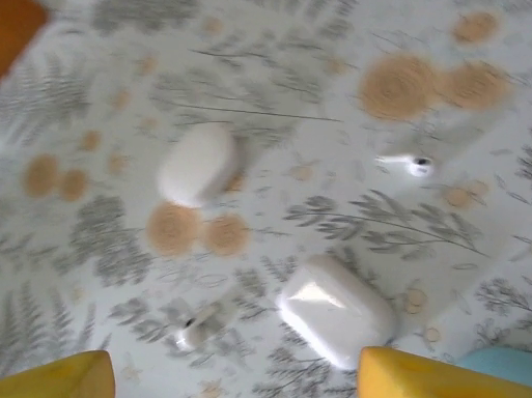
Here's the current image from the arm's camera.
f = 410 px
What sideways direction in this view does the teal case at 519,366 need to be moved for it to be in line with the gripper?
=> left
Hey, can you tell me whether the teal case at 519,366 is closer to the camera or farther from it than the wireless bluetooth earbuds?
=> closer
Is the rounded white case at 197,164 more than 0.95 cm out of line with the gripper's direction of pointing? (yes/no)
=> yes
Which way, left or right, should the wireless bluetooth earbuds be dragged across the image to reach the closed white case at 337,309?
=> right
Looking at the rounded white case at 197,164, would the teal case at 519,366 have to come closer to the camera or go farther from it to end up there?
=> farther
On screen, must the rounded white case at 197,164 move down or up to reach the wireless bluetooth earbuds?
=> down
